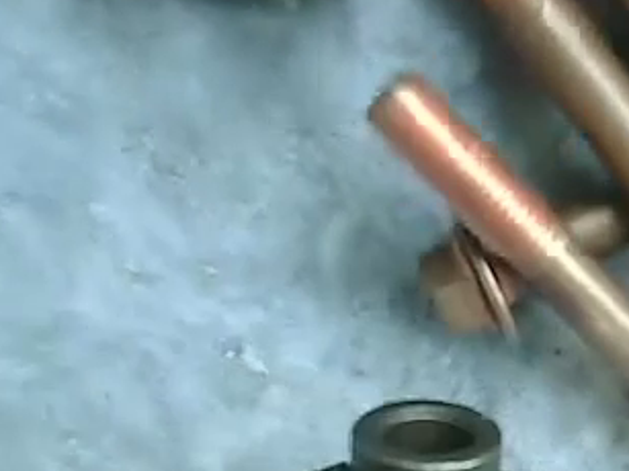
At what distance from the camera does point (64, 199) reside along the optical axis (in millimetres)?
152

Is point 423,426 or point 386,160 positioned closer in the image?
point 423,426

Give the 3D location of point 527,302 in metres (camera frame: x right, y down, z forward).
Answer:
(0.033, 0.010, 0.143)

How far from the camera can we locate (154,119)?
14.7 cm

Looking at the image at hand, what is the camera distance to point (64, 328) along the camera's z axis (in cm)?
15.6

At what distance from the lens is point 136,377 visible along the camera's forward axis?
0.510 ft

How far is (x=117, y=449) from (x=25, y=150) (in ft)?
0.163

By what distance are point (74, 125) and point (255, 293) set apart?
36mm

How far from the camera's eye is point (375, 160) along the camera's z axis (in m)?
0.143

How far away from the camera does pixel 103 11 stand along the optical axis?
0.475 ft

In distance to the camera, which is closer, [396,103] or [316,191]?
[396,103]

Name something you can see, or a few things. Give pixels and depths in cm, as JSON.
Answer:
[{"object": "bolts", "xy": [613, 140], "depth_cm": 12.1}]

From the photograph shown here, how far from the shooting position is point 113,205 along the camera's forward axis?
0.151 metres

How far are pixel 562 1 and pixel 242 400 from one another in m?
0.080

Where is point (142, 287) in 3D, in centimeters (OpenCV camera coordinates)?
(-2.7, 0.8, 15.2)

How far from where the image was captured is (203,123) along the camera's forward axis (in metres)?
0.146

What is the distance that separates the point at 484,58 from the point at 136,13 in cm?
5.1
